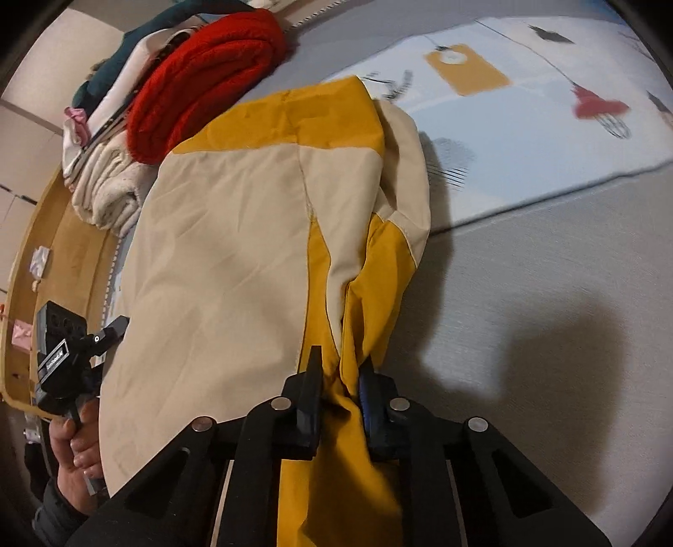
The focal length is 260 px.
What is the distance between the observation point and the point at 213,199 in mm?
208

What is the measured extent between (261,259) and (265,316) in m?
0.041

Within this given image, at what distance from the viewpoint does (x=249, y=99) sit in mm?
474

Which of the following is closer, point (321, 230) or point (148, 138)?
point (321, 230)

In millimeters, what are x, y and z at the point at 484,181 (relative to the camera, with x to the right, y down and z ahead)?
(99, -69, 145)

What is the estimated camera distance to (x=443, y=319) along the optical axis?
0.140m

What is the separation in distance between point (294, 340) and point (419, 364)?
0.243 ft

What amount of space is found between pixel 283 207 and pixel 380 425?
0.516ft

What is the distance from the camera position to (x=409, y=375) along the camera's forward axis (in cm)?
14.1

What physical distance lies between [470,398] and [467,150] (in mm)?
168

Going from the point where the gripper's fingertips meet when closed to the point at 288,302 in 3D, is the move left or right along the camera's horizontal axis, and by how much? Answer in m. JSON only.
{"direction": "left", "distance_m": 0.031}

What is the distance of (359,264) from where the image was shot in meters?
0.131

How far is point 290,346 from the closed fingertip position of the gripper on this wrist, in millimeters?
35

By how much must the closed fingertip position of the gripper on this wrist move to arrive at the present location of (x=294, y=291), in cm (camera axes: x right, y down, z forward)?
(-2.8, -3.3, 3.1)

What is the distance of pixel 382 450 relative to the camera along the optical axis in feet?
0.218

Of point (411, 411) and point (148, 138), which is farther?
point (148, 138)

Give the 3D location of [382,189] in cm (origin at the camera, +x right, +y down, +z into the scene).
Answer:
(2.8, -5.9, 15.1)

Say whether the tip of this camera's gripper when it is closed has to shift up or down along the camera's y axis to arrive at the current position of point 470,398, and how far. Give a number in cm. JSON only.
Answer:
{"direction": "down", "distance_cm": 2.4}

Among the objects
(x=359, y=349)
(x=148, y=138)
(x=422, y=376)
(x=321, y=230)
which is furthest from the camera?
(x=148, y=138)

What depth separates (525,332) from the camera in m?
0.110

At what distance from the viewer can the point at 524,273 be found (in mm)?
118

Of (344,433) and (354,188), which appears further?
(354,188)

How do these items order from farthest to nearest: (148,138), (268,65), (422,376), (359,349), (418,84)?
(148,138)
(268,65)
(418,84)
(422,376)
(359,349)

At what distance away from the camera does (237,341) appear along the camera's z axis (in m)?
0.158

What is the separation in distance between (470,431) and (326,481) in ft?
0.176

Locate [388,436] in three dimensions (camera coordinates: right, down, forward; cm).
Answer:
(1.6, 4.6, 6.9)

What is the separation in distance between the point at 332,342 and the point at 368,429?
0.051 meters
